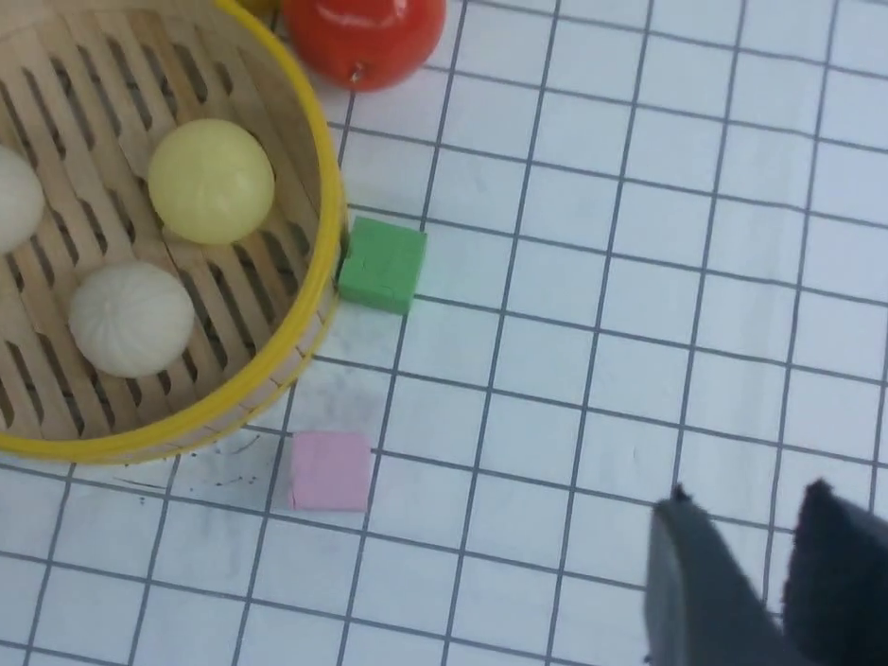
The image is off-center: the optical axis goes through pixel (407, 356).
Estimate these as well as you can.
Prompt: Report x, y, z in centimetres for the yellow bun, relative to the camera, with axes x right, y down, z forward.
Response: -8.7, -7.9, 38.1

